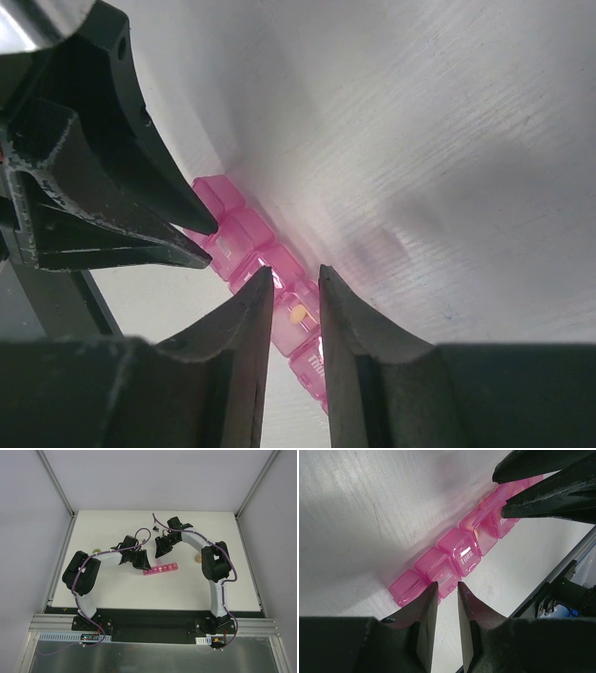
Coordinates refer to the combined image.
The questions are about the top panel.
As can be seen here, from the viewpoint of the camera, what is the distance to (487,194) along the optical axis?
0.156 metres

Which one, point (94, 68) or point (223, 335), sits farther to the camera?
point (94, 68)

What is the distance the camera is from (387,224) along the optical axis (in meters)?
0.184

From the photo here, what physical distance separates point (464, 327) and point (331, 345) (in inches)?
3.92

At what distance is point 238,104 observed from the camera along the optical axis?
21.8 cm

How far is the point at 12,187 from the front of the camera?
10.9 cm

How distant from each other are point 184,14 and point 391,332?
8.84 inches

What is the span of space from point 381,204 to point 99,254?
0.141m

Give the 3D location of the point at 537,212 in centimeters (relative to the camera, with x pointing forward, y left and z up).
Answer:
(14.7, -9.6, 0.4)

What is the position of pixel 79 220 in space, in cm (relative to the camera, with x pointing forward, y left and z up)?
(16.2, 9.6, 0.1)

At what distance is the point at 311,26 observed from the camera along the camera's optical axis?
182 mm

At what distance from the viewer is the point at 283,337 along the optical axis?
0.216 meters

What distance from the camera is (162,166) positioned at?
174 mm

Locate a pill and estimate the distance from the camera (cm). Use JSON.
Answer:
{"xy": [296, 318], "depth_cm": 21.0}

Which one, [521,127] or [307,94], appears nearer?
[521,127]

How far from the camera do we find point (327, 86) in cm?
18.4

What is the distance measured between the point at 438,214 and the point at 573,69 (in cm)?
7.1
